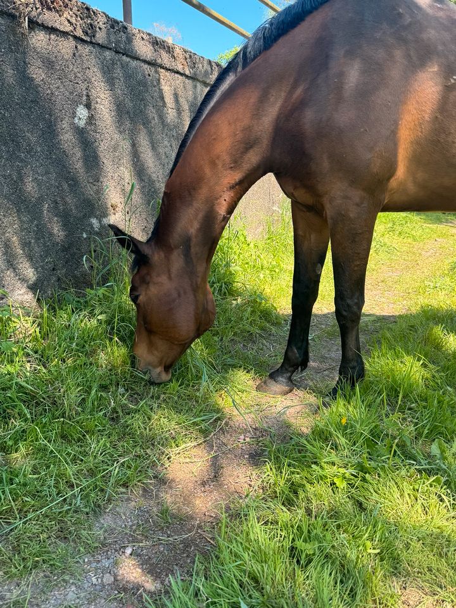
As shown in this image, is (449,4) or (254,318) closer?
(449,4)

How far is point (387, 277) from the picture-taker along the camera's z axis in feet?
16.4

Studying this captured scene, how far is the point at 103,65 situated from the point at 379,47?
72.6 inches

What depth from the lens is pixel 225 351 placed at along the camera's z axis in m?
3.03

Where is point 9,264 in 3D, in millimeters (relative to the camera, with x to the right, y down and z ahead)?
(-1249, -226, 2516)

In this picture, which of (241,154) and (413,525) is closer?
(413,525)

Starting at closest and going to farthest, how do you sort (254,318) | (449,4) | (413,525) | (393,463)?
(413,525), (393,463), (449,4), (254,318)

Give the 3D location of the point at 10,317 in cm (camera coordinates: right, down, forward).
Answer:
(-122, 8, 248)

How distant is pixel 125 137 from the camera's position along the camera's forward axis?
10.7ft

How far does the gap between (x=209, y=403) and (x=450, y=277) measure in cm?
336

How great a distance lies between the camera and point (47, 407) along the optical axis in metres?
2.15

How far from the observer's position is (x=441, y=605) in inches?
54.0

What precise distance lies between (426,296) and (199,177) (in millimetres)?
2906

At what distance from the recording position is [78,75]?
281 cm

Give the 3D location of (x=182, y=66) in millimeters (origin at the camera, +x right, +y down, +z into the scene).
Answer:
(-402, -2081, 3855)

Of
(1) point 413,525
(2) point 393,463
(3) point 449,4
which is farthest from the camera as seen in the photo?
(3) point 449,4

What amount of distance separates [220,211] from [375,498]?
1489 millimetres

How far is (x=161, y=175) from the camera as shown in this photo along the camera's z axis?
12.1ft

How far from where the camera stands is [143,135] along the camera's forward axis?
3.44 metres

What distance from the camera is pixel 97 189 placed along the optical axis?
119 inches

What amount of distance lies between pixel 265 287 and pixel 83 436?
7.74 ft

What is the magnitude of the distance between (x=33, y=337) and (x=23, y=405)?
50 cm

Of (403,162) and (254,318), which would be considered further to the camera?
(254,318)
